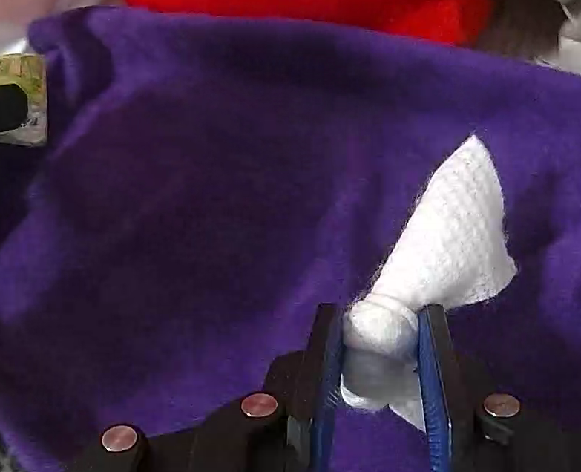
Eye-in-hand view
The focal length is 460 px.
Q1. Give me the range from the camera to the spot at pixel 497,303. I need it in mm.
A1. about 137 millimeters

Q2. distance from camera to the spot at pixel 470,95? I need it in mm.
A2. about 156 millimeters

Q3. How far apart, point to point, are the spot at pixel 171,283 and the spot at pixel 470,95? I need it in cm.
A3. about 14.1 centimeters

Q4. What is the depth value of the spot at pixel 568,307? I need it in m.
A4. about 0.120 meters

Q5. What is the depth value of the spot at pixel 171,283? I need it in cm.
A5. about 18.7 centimeters

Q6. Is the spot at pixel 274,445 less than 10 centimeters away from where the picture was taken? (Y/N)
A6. Y

